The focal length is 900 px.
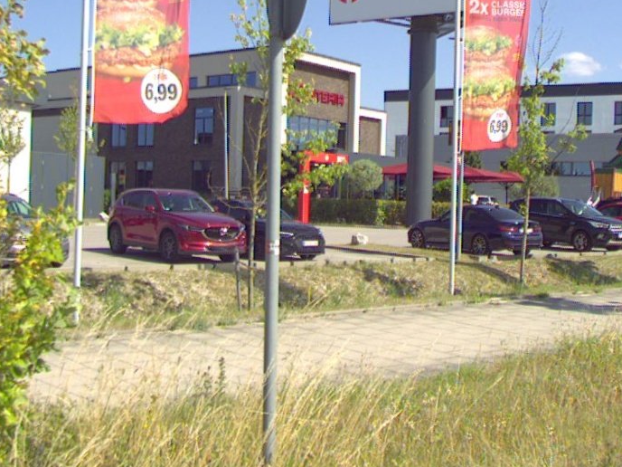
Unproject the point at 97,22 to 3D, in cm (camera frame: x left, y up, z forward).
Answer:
(292, 277, 1204)

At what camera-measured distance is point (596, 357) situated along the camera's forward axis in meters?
7.95

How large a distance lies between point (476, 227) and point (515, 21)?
33.4ft

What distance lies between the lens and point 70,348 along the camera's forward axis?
7.76 metres

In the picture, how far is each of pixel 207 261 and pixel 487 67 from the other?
8041 mm

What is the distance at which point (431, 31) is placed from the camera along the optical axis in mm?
41187

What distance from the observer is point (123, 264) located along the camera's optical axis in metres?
19.3

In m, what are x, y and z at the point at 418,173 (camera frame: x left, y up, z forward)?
(-4.89, 2.65, 41.47)

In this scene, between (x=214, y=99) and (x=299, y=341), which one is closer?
(x=299, y=341)

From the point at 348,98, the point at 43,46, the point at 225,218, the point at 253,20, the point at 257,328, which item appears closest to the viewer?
the point at 43,46

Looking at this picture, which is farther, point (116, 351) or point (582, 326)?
point (582, 326)

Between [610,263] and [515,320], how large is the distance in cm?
1723

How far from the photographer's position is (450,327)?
9.78 metres

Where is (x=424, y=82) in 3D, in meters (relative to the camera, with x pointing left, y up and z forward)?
(-5.18, 6.66, 41.26)

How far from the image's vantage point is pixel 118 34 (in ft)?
39.9

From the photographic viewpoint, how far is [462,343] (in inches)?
353

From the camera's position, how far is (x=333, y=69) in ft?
181

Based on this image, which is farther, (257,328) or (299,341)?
(257,328)

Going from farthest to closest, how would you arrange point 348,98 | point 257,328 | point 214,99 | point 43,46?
point 348,98
point 214,99
point 257,328
point 43,46

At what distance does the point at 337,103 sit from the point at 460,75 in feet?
130

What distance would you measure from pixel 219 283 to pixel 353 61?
39936 millimetres

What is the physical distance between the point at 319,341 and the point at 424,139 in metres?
33.3

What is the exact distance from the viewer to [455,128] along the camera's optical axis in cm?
1661
